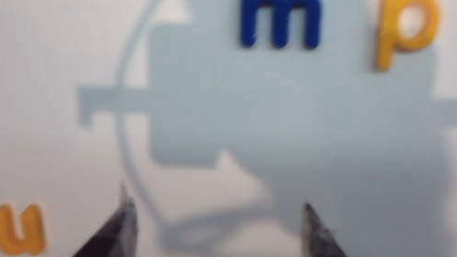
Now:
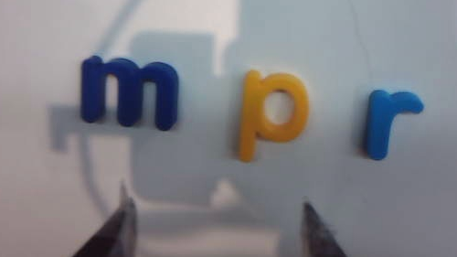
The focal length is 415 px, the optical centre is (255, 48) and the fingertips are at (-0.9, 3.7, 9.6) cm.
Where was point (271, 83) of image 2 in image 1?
out of view
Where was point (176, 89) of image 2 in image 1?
[322, 11]
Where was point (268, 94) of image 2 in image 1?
[403, 7]
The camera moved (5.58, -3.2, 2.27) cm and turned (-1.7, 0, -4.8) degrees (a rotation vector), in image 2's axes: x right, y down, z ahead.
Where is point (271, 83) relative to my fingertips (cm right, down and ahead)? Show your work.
Match in image 1: out of view, so can't triangulate
Estimated depth ≈ 13.9 cm
Right of the camera = (x − centre x) × depth ÷ focal length = (271 − 255) × 13.9 ÷ 415 = 0.5 cm
Down from the camera = (y − centre y) × depth ÷ focal length = (83 − 48) × 13.9 ÷ 415 = 1.2 cm
Offset = (right, down, depth) − fingertips = (0.5, 1.2, 13.9) − (-0.9, 3.7, 9.6) = (1.4, -2.5, 4.3) cm
Between the fingers? no
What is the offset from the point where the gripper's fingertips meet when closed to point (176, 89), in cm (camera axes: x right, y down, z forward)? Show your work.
Match in image 1: (322, 11)
Lens distortion: small
With the camera's turn undone = (322, 11) rotated by (1.7, 0, 4.8) degrees = (326, 4)
Disparity in x = 326 − 176 = 150 px
Pixels from centre = 326 − 255 = 71 px
Depth = (focal length × move right − pixels from centre × move ahead) ÷ disparity = (415 × 5.58 − 71 × 2.27) ÷ 150 = (2315.7 − 161.17) ÷ 150 = 2154.53 ÷ 150 = 14.4 cm
Right of the camera = (x − centre x) × depth ÷ focal length = (176 − 255) × 14.4 ÷ 415 = -2.7 cm
Down from the camera = (y − centre y) × depth ÷ focal length = (89 − 48) × 14.4 ÷ 415 = 1.4 cm
Offset = (right, down, depth) − fingertips = (-2.7, 1.4, 14.4) − (-0.9, 3.7, 9.6) = (-1.8, -2.3, 4.8) cm
Between the fingers? no
